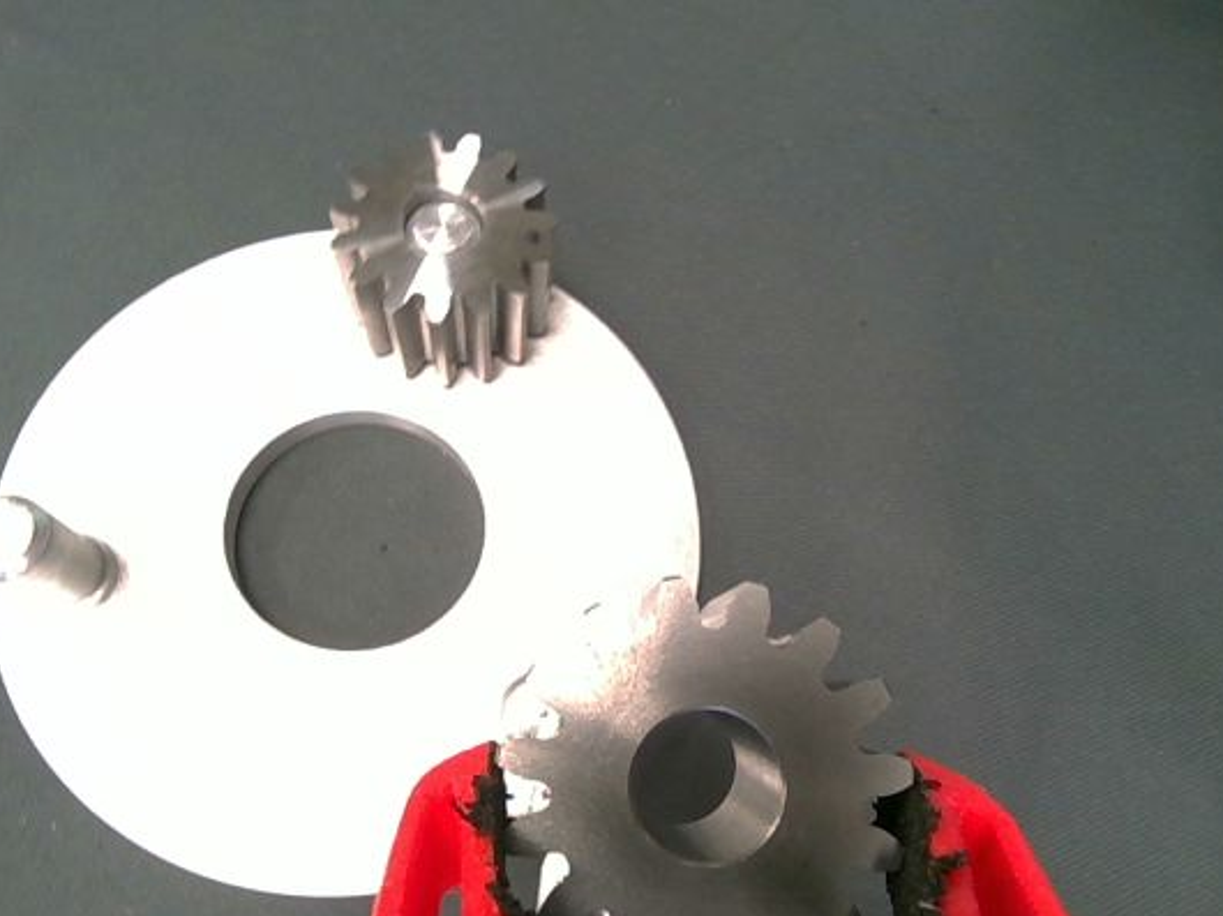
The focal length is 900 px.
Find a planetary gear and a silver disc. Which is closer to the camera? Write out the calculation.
Planetary gear: at (721, 877), depth ≈ 8.2 cm
Silver disc: at (259, 755), depth ≈ 16.2 cm
Depths: 8.2 < 16.2
Closer to the camera: planetary gear
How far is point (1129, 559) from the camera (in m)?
0.200
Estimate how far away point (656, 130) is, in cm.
22.1
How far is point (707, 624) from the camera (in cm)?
8.6
